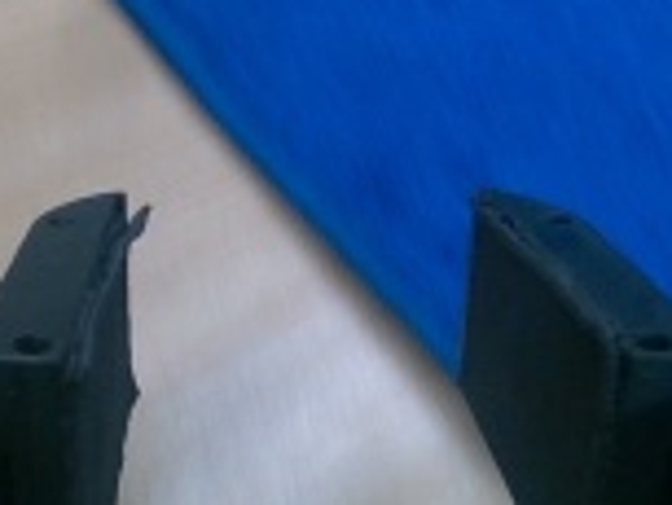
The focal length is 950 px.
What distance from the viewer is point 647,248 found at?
15.7 cm

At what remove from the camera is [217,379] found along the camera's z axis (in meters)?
0.136

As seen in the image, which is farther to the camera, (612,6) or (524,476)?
(612,6)

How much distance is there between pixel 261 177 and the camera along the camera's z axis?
154 mm

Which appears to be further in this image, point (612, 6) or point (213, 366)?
point (612, 6)

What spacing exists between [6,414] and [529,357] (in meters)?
0.046

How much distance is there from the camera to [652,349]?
78 millimetres

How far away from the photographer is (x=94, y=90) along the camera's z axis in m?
0.156

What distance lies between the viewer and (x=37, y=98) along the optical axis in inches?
6.03

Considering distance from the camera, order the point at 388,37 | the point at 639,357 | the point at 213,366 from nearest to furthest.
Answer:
the point at 639,357, the point at 213,366, the point at 388,37

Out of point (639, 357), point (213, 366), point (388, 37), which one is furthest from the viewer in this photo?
point (388, 37)

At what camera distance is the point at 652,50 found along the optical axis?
17.7 centimetres

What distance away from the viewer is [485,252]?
9.8 cm

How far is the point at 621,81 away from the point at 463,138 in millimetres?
32

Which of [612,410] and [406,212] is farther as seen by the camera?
[406,212]

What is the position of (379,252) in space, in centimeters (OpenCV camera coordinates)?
(0.6, 0.0, 15.0)

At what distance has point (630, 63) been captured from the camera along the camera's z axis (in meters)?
0.174

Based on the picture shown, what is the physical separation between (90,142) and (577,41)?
0.289ft

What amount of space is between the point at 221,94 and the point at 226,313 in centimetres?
4.0

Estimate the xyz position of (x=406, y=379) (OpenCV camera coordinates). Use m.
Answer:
(0.010, 0.018, 0.142)

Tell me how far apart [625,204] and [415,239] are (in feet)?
0.116

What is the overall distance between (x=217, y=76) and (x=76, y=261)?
8.2cm

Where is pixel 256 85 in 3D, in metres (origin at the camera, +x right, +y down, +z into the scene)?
(-0.014, -0.028, 0.161)
